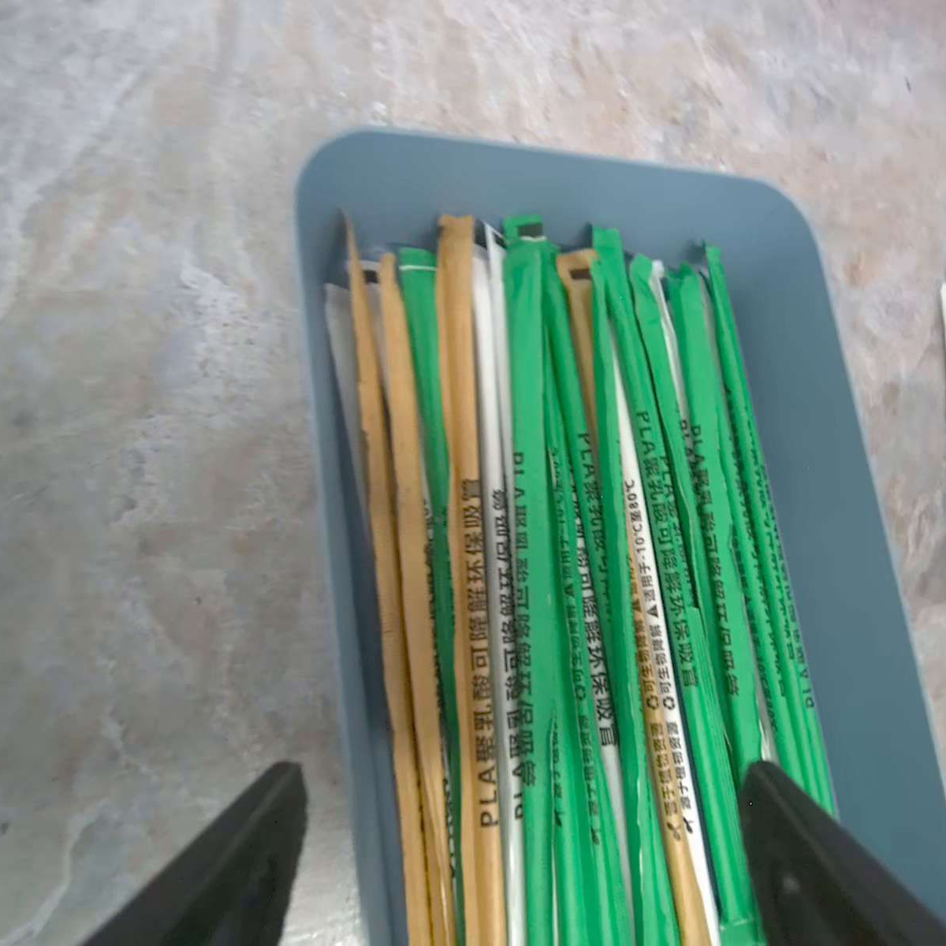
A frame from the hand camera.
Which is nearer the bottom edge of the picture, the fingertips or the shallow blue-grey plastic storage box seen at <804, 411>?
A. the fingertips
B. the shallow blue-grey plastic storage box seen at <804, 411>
A
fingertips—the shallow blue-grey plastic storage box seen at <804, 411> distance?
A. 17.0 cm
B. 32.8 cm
A
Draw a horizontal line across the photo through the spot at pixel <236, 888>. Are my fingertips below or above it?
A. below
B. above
B
